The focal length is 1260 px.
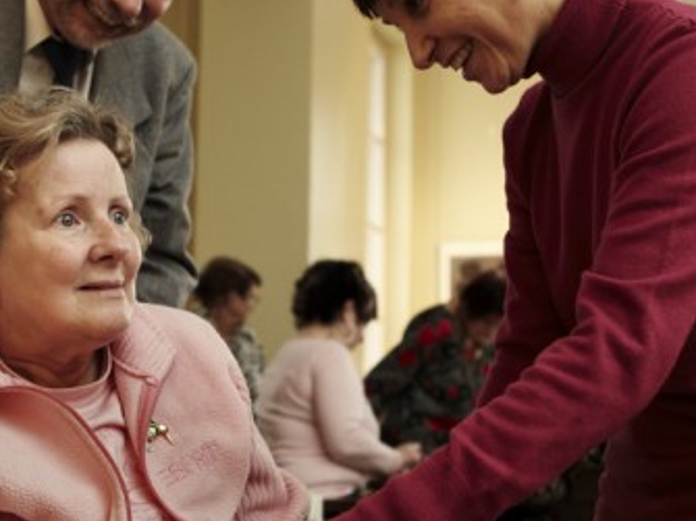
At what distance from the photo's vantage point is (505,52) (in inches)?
55.7

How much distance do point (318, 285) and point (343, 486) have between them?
2.21ft

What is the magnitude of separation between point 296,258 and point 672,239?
496 centimetres

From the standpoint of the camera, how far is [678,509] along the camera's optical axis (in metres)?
1.37

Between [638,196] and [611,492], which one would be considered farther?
[611,492]

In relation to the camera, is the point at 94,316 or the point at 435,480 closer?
the point at 435,480

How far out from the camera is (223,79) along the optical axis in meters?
6.33

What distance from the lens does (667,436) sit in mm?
1390

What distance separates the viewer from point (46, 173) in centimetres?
142

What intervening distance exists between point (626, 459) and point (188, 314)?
0.56 m

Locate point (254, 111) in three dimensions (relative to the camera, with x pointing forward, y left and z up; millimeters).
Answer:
(6242, 464, 738)

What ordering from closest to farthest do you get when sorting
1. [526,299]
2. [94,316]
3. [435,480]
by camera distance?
[435,480], [94,316], [526,299]

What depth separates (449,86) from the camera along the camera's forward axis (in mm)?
8634

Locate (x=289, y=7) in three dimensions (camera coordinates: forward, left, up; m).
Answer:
(6.26, 0.29, 1.25)

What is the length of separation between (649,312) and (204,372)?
22.3 inches

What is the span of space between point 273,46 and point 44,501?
5.16 m

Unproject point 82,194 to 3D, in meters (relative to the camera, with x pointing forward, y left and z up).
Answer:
(1.42, 0.30, 0.08)

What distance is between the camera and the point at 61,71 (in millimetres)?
1809

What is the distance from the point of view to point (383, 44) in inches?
324

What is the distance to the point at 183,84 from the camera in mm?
1989

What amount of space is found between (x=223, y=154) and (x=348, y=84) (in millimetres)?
891

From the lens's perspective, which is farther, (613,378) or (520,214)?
(520,214)

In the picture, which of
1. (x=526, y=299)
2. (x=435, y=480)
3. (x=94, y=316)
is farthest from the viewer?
(x=526, y=299)
